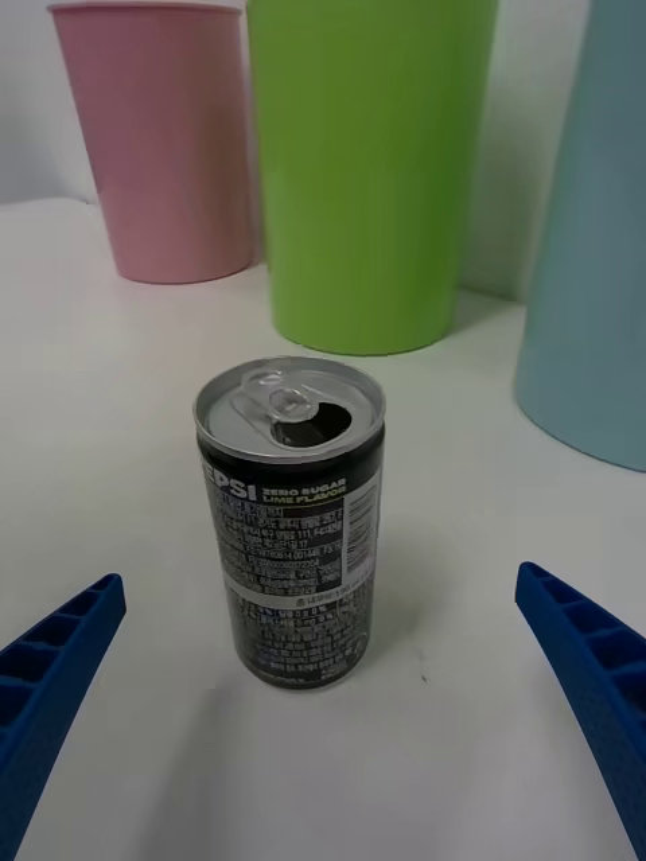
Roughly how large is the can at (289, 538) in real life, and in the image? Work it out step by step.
Actual size ≈ 11.0 cm
Edges: (289, 357), (289, 686)
Size in the image = 686 − 357 = 329 px
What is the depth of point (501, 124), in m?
0.417
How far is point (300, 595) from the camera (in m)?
0.151
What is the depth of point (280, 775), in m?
0.161
